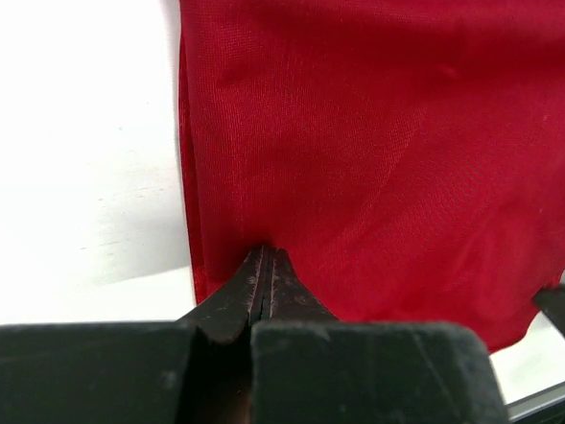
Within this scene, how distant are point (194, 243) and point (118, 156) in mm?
42

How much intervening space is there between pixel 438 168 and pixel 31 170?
0.490ft

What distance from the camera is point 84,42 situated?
99mm

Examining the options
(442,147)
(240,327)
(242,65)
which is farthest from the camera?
(442,147)

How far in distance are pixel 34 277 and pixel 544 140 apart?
0.220 meters

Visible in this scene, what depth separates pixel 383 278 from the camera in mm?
179

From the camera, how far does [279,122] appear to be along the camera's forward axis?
12.3cm

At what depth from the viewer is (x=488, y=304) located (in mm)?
225

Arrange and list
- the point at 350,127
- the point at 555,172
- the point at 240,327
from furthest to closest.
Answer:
the point at 555,172 > the point at 350,127 > the point at 240,327

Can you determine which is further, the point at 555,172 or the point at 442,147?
the point at 555,172

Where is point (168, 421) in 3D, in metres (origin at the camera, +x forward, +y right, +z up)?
(0.032, -0.010, -0.018)

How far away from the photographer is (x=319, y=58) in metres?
0.117

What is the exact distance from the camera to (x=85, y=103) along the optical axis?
10.7 cm

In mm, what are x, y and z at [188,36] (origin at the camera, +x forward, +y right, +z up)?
(105, -26, 49)

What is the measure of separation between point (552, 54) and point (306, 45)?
0.107 metres

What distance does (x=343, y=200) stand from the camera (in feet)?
0.486

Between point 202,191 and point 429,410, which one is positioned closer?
point 429,410

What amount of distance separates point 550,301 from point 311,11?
9.44 inches

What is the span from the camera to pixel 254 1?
101 mm

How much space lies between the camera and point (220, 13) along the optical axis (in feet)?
0.331

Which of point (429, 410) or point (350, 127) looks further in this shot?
point (350, 127)

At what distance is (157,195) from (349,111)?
7.2 centimetres

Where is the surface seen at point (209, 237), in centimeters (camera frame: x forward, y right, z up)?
(13.9, -2.7, -0.9)
